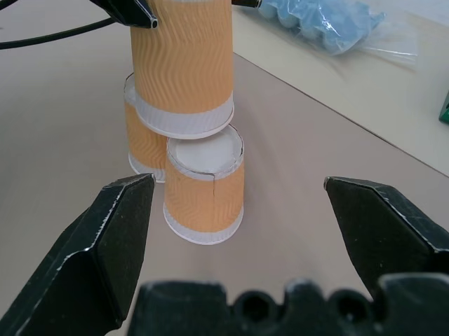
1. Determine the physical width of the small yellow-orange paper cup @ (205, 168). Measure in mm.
I'd estimate 58 mm.
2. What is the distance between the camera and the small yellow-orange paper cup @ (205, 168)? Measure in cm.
Around 18.0 cm.
